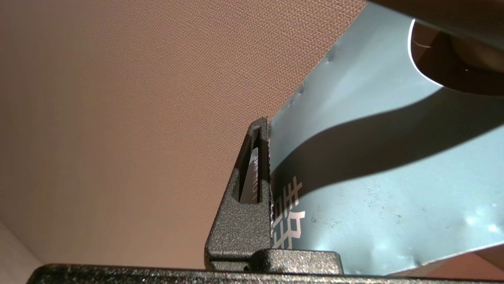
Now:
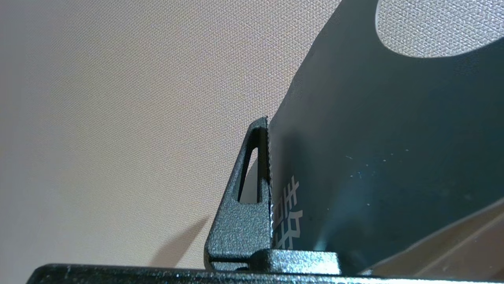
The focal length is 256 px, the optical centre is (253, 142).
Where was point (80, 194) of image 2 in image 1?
[95, 162]
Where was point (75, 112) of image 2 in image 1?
[73, 98]
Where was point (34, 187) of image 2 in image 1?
[69, 162]
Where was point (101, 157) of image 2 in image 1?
[98, 130]
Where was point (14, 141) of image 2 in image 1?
[48, 129]
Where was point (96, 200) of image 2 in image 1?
[106, 165]
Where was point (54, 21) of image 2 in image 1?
[39, 27]
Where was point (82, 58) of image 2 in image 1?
[64, 53]
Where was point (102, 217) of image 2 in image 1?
[113, 178]
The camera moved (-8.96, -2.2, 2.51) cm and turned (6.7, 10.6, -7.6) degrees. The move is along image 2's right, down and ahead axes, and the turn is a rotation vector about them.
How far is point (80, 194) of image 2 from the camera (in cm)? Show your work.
Match in image 1: (95, 162)
Lens distortion: small
Corrected for the turn = (95, 162) rotated by (-6.7, -10.6, 7.6) degrees = (14, 170)
Parallax in x = 14 - 80 = -66 px
Pixels from centre = 14 - 253 = -239 px
Depth = (focal length · move right - pixels from centre · move ahead) / parallax = (256 · (-8.96) - (-239) · 2.51) / (-66) = (-2293.76 - (-599.89)) / (-66) = -1693.87 / (-66) = 25.7 cm
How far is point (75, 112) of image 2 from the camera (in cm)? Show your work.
Match in image 1: (73, 98)
Lens distortion: small
Corrected for the turn = (73, 98) rotated by (-6.7, -10.6, 7.6) degrees = (3, 94)
Parallax in x = 3 - 75 = -72 px
Pixels from centre = 3 - 253 = -250 px
Depth = (focal length · move right - pixels from centre · move ahead) / parallax = (256 · (-8.96) - (-250) · 2.51) / (-72) = (-2293.76 - (-627.5)) / (-72) = -1666.26 / (-72) = 23.1 cm
